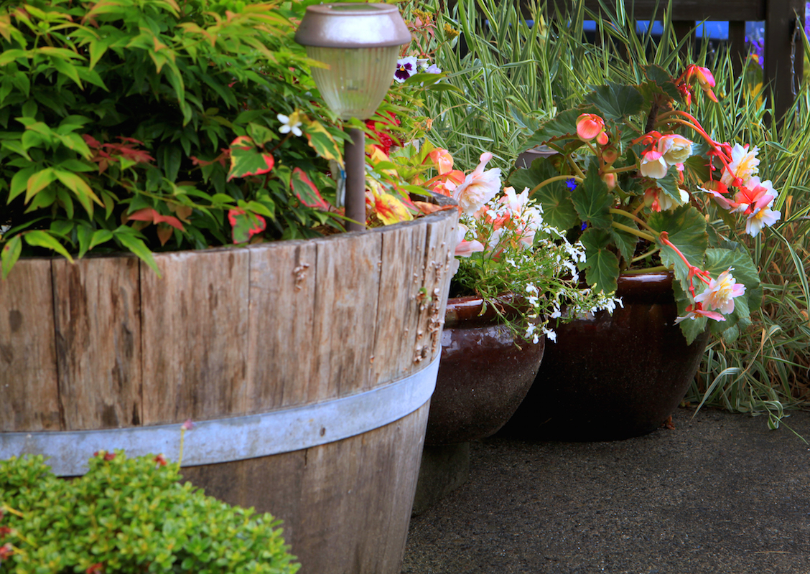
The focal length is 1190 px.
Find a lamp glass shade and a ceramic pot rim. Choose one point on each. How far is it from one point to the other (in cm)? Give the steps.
Lamp glass shade: pixel (354, 77), depth ≈ 148.8 cm
Ceramic pot rim: pixel (474, 309), depth ≈ 191.9 cm
Difference in the image plane ≈ 34.6 cm
Depth difference = 191.9 - 148.8 = 43.1 cm
Straight-line distance = sqrt(difference in the image plane^2 + depth difference^2) = sqrt(34.6^2 + 43.1^2) = 55.3 cm
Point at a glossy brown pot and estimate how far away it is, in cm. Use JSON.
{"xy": [612, 370], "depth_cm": 218.4}
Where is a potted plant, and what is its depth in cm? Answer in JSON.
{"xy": [639, 243], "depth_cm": 230.5}
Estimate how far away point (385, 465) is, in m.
1.591
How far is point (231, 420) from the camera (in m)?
1.454
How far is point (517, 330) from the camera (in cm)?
194.5
